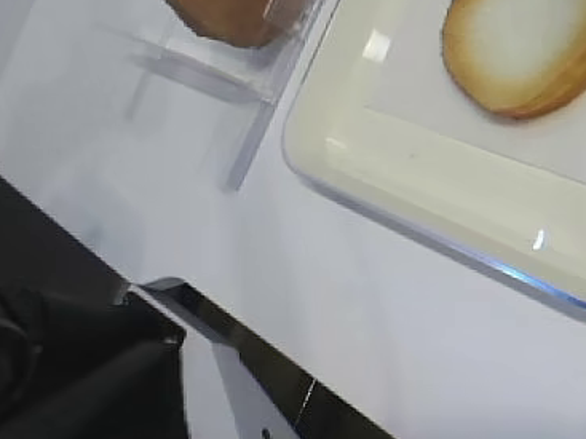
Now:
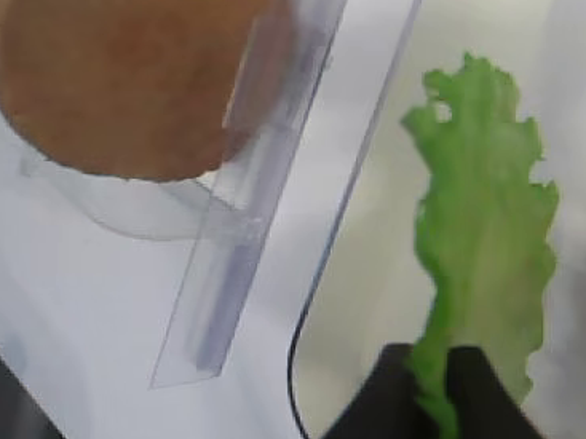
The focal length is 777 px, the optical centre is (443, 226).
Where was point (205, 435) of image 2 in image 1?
[223, 232]
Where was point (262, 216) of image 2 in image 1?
[278, 89]
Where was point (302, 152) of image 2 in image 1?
[305, 49]
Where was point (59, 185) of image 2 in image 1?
[149, 118]
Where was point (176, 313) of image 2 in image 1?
[216, 165]
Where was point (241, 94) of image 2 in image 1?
[276, 5]
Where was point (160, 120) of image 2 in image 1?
[232, 3]
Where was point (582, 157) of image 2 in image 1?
[443, 2]
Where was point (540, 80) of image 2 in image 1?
out of view
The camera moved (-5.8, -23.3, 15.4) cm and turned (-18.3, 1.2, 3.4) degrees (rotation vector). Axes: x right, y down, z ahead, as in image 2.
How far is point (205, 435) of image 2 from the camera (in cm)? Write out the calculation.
Same point in image 1: (223, 232)
Lens distortion: small
With the camera's turn undone = (223, 232) rotated by (18.3, -1.2, -3.4) degrees = (187, -10)
Parallax in y = -10 − 435 = -445 px
Pixels from centre = -10 − 226 = -236 px
Depth = (focal length × move down − pixels from centre × move ahead) / parallax = (777 × (-23.3) − (-236) × 15.4) / (-445) = (-18104.1 − (-3634.4)) / (-445) = -14469.7 / (-445) = 32.5 cm
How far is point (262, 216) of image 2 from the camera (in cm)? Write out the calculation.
Same point in image 1: (278, 89)
Lens distortion: small
With the camera's turn undone = (278, 89) rotated by (18.3, -1.2, -3.4) degrees = (224, -181)
Parallax in y = -181 − 216 = -397 px
Pixels from centre = -181 − 226 = -407 px
Depth = (focal length × move down − pixels from centre × move ahead) / parallax = (777 × (-23.3) − (-407) × 15.4) / (-397) = (-18104.1 − (-6267.8)) / (-397) = -11836.3 / (-397) = 29.8 cm
